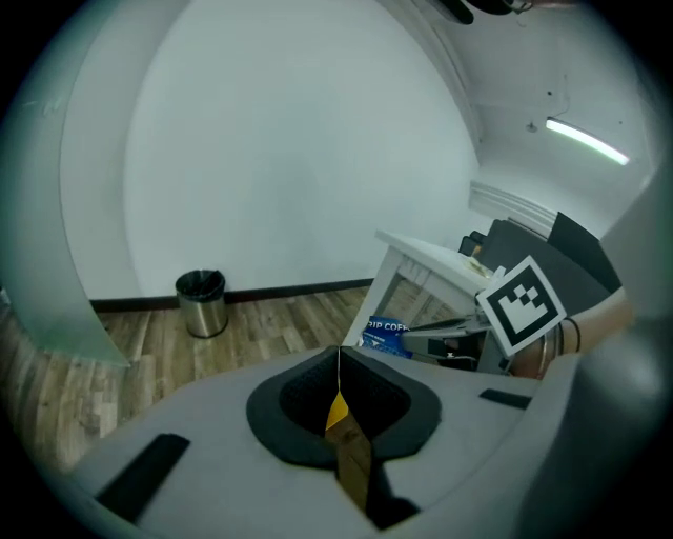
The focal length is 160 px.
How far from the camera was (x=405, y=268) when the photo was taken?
0.362 m

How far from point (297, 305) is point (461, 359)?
1117 millimetres

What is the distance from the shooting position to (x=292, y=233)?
38.25 inches

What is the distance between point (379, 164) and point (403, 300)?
140.6 cm

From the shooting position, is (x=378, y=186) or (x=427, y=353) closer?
(x=427, y=353)

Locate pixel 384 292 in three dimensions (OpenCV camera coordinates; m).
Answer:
(0.123, 0.063, 0.411)

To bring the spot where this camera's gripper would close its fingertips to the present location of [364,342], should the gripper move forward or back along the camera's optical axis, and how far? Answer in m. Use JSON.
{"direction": "forward", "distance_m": 0.124}

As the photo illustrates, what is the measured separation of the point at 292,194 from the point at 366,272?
3.482 ft

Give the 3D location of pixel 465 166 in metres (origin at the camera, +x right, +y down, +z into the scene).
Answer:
(2.044, -1.641, 1.879)

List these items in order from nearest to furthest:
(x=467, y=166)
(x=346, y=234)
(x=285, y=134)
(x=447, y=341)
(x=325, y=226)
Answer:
1. (x=447, y=341)
2. (x=285, y=134)
3. (x=325, y=226)
4. (x=346, y=234)
5. (x=467, y=166)

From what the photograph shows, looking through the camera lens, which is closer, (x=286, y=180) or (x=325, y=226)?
(x=286, y=180)

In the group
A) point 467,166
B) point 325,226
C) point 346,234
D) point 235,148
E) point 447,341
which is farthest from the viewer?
point 467,166

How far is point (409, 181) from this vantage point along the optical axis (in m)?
1.325

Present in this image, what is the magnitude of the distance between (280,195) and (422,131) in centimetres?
143.8

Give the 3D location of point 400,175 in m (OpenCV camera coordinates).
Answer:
(0.544, -0.822, 1.225)

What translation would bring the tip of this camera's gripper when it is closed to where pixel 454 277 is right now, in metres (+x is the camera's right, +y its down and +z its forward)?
(0.204, -0.038, 0.141)

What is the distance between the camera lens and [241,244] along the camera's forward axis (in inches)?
32.16

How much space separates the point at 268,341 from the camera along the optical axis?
0.811m

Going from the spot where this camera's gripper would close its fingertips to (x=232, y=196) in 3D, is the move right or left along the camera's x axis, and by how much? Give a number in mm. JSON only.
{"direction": "left", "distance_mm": 539}

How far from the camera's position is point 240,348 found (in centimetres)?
70.6

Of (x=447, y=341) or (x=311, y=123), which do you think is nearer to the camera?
(x=447, y=341)

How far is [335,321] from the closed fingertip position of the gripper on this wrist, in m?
1.083

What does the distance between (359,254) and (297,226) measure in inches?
25.82

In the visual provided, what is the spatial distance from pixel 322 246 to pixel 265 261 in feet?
1.365

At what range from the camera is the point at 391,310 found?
148.4cm

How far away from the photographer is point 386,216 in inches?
54.45

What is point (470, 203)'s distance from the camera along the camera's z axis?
269.3cm
